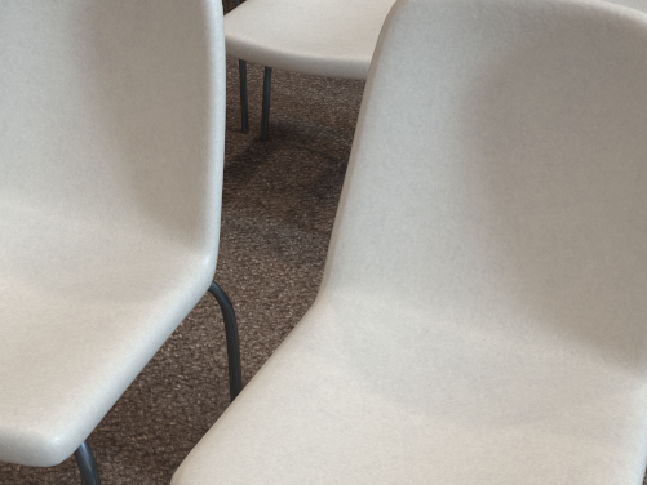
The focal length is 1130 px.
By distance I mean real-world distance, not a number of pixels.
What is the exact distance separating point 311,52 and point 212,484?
1.27 meters

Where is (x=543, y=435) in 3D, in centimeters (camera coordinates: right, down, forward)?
(24, 21, 134)

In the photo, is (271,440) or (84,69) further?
(84,69)

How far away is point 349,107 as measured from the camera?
3204 millimetres

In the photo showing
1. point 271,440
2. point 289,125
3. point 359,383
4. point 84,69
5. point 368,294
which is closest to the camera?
point 271,440

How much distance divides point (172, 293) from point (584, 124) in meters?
0.57

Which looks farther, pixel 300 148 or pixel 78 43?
pixel 300 148

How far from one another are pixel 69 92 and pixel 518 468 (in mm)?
820

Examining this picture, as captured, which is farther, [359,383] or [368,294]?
[368,294]

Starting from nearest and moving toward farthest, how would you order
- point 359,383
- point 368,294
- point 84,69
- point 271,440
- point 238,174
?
point 271,440 → point 359,383 → point 368,294 → point 84,69 → point 238,174

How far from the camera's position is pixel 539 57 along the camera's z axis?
1.37m

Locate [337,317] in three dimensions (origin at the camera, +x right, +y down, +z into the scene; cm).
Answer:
(2, 9, 148)

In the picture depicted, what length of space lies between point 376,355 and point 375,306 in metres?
0.09

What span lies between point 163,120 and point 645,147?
645 millimetres

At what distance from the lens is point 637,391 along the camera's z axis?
54.8 inches

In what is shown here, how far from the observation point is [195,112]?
1538 mm

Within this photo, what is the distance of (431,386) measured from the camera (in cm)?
141

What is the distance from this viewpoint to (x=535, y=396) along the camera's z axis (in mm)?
1400

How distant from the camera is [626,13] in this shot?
1.30m

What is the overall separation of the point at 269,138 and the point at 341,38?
0.65 meters

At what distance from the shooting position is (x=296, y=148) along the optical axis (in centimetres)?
296

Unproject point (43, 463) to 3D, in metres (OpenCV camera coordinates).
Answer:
(-0.31, 0.25, 1.28)

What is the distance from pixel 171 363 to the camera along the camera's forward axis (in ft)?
7.07
